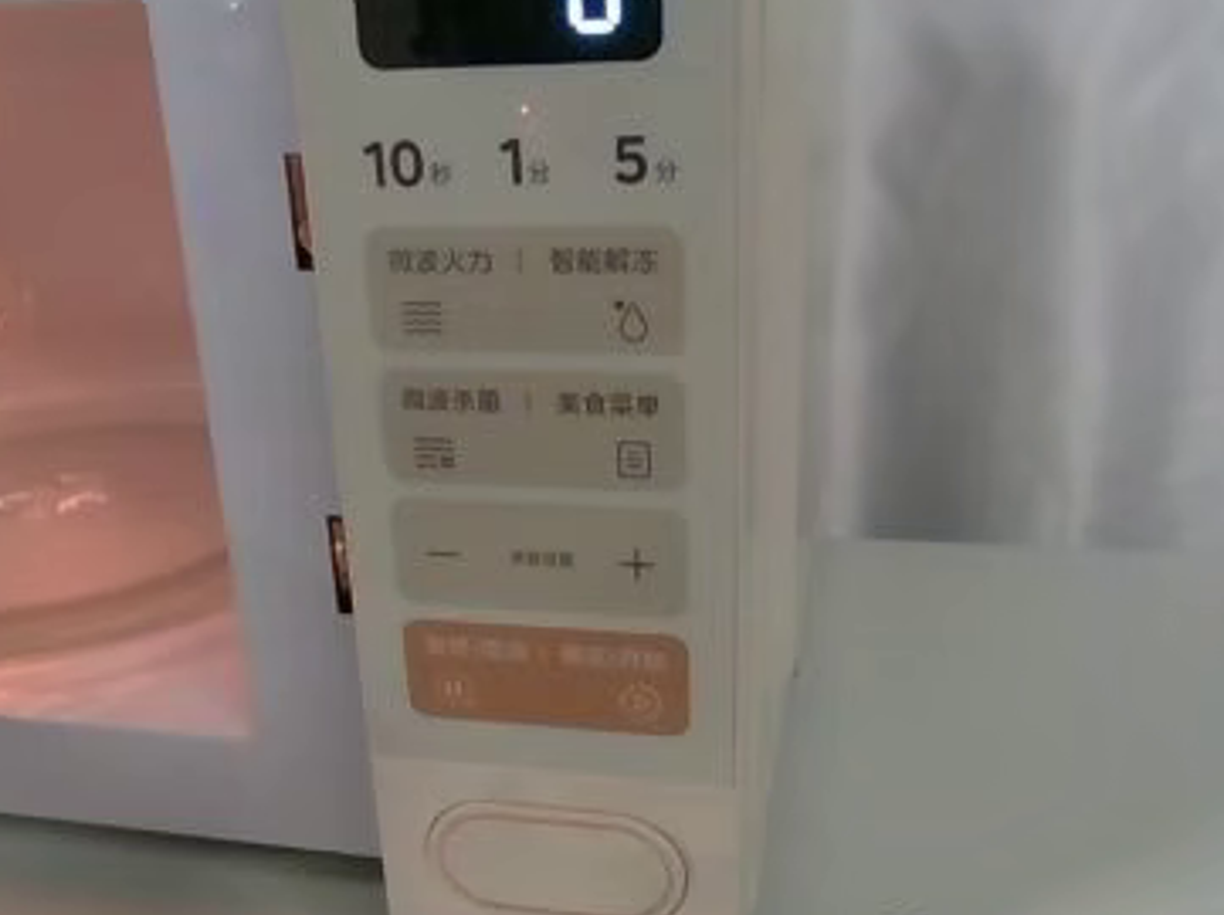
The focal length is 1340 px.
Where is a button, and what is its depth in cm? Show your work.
Location: (550, 869)
Edge pixels: (428, 852), (685, 873)
Span in pixels = sqrt((685 - 428)**2 + (873 - 852)**2) = 258 px
Real span ~ 5.7 cm
Distance from the camera = focal length * real span / span in pixels = 1340 * 5.7 / 258 = 29.6 cm
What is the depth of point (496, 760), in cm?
28.1
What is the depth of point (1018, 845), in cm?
35.6
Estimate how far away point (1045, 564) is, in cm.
50.8
